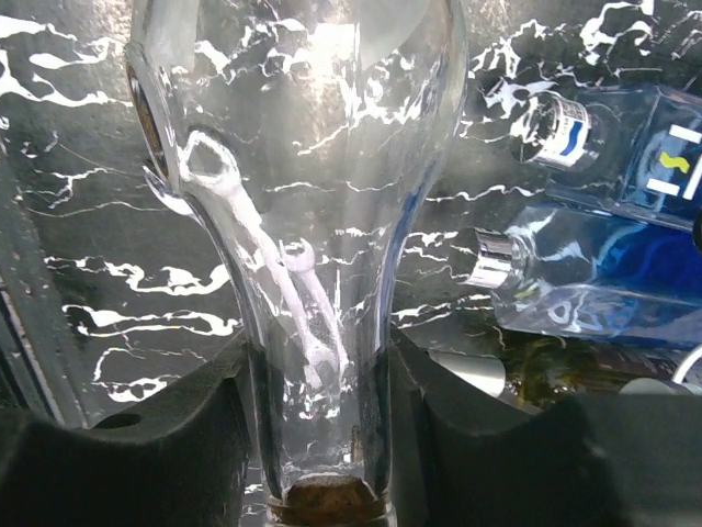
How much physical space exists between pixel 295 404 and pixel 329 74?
0.075 m

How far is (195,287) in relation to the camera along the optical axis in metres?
0.312

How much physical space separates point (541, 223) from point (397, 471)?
0.219 meters

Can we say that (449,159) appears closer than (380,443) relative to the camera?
No

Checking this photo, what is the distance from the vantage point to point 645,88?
0.728ft

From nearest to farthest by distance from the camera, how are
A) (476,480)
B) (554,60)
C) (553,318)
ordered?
(476,480), (554,60), (553,318)

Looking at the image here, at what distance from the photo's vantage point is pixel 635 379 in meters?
0.343

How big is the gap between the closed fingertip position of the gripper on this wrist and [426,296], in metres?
0.213

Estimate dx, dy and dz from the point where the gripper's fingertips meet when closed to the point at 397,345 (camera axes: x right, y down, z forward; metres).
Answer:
(0.021, -0.001, -0.032)

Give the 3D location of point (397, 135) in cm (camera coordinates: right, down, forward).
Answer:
(1.0, -2.7, 10.3)

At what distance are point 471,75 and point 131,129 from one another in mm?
185

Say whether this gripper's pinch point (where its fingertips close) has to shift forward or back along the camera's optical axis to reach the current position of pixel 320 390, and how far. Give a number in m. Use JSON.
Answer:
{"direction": "back", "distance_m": 0.035}

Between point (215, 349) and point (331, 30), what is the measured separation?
29.4 cm

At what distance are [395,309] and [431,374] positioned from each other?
0.848 feet

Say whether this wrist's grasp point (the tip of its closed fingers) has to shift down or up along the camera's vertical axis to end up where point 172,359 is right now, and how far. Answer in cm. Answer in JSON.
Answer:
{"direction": "down", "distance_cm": 5.1}

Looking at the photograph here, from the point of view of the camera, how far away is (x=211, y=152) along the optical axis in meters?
0.100

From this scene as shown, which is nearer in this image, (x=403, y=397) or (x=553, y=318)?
(x=403, y=397)

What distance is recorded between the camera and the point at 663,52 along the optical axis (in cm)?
27.5

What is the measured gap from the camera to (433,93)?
10.5 cm

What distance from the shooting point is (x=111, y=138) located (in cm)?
24.8

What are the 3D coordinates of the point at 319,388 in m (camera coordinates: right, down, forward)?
(-0.008, 0.030, 0.114)

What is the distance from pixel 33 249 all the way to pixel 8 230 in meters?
0.017

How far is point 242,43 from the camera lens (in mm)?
91

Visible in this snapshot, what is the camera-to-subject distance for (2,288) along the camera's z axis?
29.1 cm

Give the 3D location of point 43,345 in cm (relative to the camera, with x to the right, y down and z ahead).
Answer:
(-21.7, 5.8, 32.1)

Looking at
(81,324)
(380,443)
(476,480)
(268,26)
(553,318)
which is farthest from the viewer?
(81,324)
